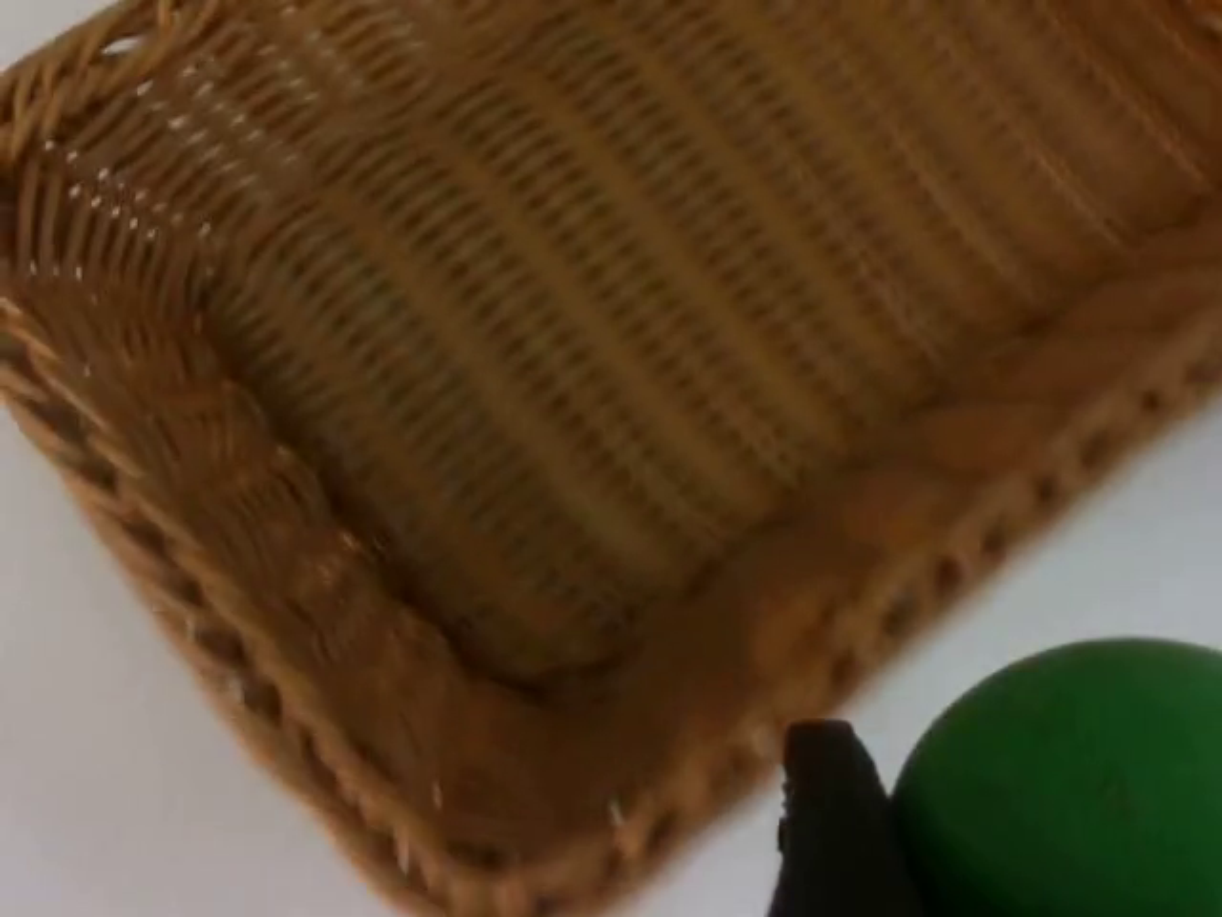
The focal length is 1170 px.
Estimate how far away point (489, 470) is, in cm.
26.3
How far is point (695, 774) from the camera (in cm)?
20.8
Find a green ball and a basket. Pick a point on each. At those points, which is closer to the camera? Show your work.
Green ball: at (1058, 793), depth ≈ 8.5 cm
Basket: at (537, 383), depth ≈ 26.7 cm
Depths: 8.5 < 26.7
Closer to the camera: green ball
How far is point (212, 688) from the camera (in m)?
0.211
